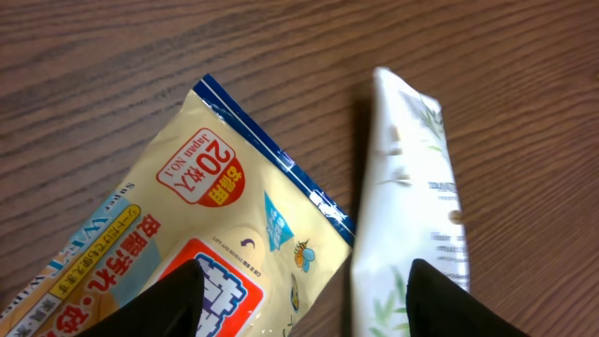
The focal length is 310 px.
Input: Let me know the depth of the surface at <408, 51>. I need it in m.
Output: 0.224m
Input: Let me know the depth of the surface at <282, 76>. I need it in m.
Output: 0.187m
Input: Let me know the depth of the surface at <543, 168>. I need it in m.
Output: 0.274m
Input: Let me know the depth of the surface at <266, 122>. I need it in m.
Output: 0.182m
Input: Let me know the depth of the surface at <565, 267>. I need it in m.
Output: 0.279m
Input: Let me know the depth of the surface at <166, 101>. I need it in m.
Output: 0.163m
Input: The surface at <580, 215>: more than 0.5m from the lens or not?
Output: nope
